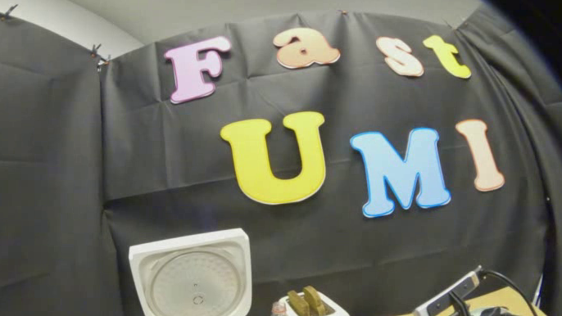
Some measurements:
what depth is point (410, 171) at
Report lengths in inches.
33.0 inches

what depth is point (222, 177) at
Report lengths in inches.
34.1 inches

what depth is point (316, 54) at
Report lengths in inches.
38.0 inches

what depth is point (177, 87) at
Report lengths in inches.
38.3 inches

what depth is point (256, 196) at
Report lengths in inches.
33.0 inches

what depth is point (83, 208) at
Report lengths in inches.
28.1 inches

